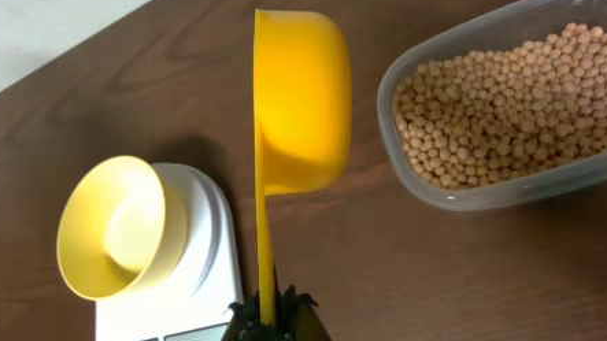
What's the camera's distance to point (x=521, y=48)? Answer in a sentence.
The camera is separated from point (x=521, y=48) by 0.311 meters.
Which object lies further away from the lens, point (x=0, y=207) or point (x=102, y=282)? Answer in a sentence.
Of point (x=0, y=207) and point (x=102, y=282), the one sitting further away is point (x=0, y=207).
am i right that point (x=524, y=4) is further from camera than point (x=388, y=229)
No.
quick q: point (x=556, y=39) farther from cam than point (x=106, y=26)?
No.
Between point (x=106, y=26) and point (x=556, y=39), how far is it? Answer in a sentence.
The distance from point (x=556, y=39) to point (x=106, y=26) is 0.522 meters.
